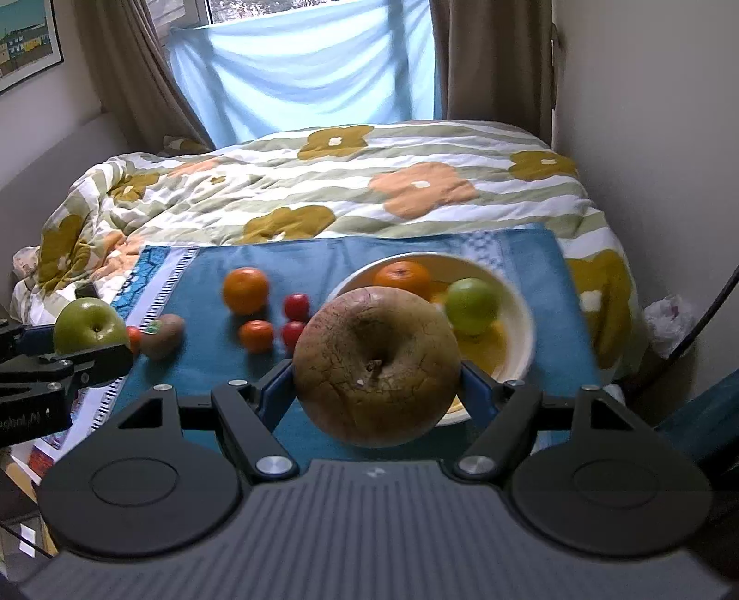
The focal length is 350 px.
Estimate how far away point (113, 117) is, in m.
1.274
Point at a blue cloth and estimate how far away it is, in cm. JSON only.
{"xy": [360, 61], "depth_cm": 134.6}
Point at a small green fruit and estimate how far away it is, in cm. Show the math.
Location: (473, 303)
Opposite edges: (466, 334), (477, 279)
Size in the image = √((477 − 466)² + (334 − 279)²) = 56 px
True size ≈ 5.3 cm
Distance from the camera = focal length × true size / size in the image = 350 × 5.3 / 56 = 33.1 cm
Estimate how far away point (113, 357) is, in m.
0.131
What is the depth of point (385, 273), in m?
0.338
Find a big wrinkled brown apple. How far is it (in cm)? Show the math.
Location: (375, 361)
Opposite edges: (295, 385), (457, 349)
Size in the image = √((457 − 295)² + (385 − 349)²) = 166 px
True size ≈ 5.9 cm
Distance from the camera = focal length × true size / size in the image = 350 × 5.9 / 166 = 12.4 cm
